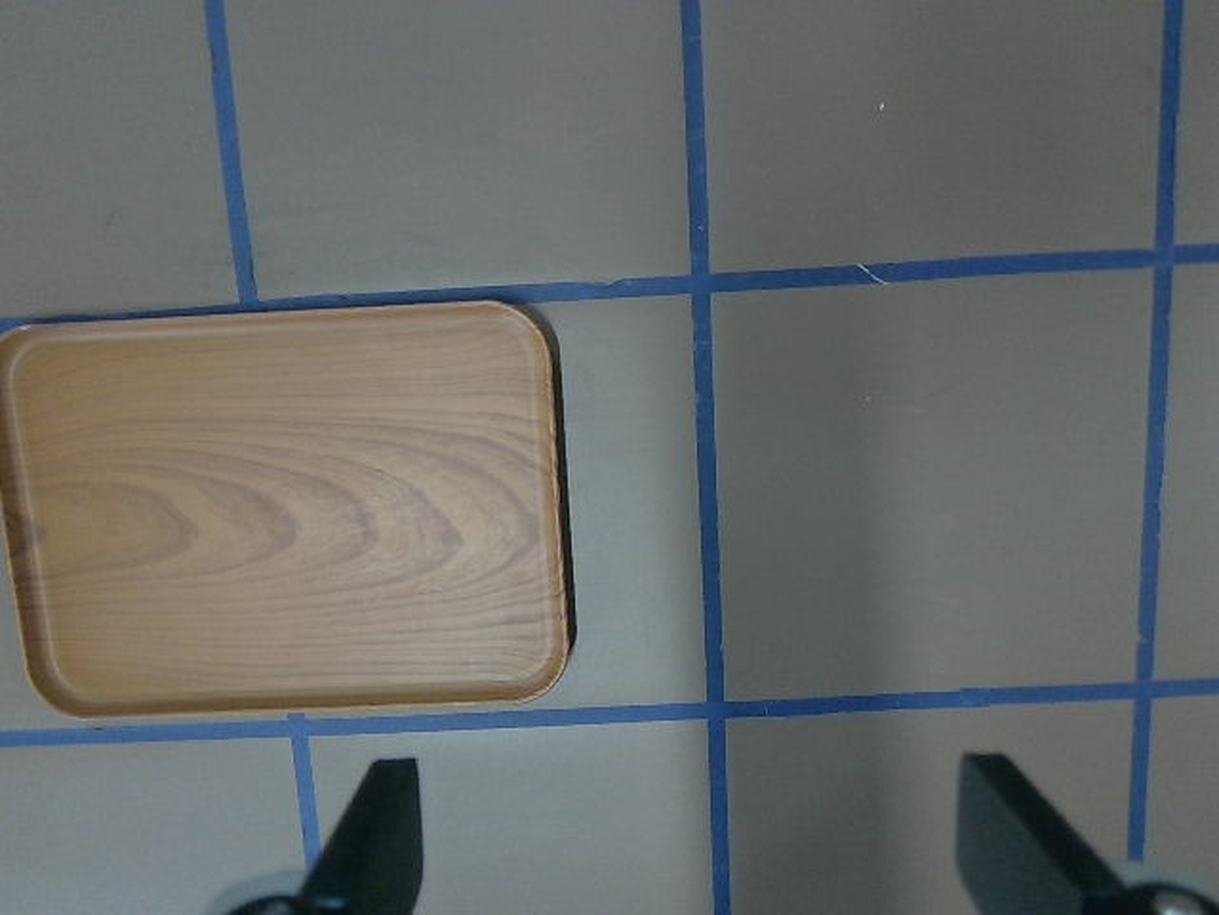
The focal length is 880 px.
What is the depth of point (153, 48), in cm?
45.6
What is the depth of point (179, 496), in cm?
49.3
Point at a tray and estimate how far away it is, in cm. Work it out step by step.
Pixel: (290, 509)
Endpoints: (272, 314), (291, 707)
Apparent size = √((291 - 272)² + (707 - 314)²) = 393 px
True size ≈ 22.4 cm
Depth = focal length × true size / apparent size = 880 × 22.4 / 393 = 50.2 cm
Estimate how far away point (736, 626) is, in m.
0.501
